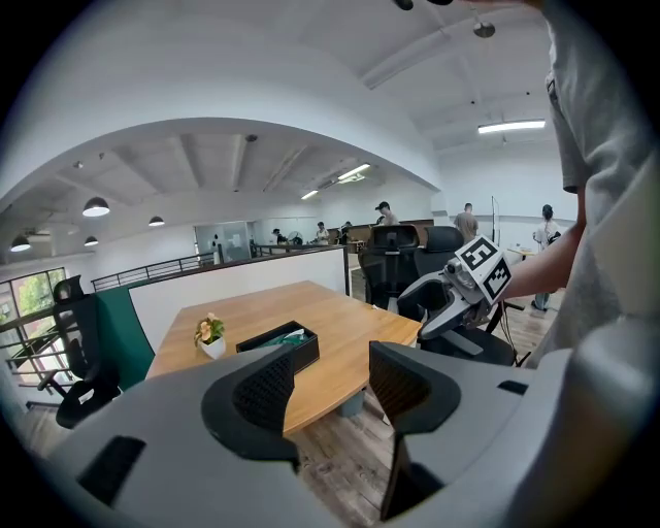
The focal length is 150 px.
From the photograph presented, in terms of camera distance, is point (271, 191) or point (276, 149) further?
point (271, 191)

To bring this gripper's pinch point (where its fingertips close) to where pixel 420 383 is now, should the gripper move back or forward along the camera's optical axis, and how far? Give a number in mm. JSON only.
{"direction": "back", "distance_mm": 61}

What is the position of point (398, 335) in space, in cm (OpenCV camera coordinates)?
(25.5, 26.1, 51.8)

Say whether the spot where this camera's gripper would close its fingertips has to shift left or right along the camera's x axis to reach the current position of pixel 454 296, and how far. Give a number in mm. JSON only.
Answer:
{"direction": "right", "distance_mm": 200}

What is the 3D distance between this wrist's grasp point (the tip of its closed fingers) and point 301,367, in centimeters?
38.5

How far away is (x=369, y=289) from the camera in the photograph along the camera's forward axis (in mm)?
1244

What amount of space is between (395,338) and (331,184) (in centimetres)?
525.3

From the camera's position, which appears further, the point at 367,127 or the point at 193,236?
the point at 193,236

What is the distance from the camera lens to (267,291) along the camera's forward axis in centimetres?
112.4

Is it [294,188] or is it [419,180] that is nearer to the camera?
[419,180]

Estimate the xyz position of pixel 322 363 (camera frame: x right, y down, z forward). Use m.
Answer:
(-0.021, 0.299, 0.425)

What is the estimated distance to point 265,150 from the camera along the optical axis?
3.380 meters

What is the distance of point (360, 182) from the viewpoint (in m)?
5.079

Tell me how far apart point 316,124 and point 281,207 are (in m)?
5.021

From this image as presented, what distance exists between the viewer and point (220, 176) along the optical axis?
4.346m

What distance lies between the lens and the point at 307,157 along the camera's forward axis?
3909 mm

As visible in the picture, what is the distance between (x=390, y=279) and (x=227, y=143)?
15.144 feet

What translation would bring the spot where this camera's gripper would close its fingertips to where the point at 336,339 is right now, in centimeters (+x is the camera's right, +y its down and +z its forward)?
(1.9, 22.1, 42.8)

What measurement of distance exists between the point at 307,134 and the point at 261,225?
4834 millimetres

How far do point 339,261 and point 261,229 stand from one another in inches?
193.90

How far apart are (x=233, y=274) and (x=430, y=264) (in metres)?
1.306

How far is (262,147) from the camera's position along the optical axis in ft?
10.713

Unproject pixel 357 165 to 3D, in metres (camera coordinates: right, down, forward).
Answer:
(0.819, -2.913, 4.068)

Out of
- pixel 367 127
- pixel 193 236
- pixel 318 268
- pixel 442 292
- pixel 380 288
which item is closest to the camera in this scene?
pixel 442 292

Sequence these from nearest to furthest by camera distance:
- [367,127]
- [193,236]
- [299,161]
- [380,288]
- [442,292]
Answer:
1. [442,292]
2. [380,288]
3. [367,127]
4. [299,161]
5. [193,236]

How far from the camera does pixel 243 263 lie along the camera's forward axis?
1052 millimetres

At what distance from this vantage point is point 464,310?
19.5 centimetres
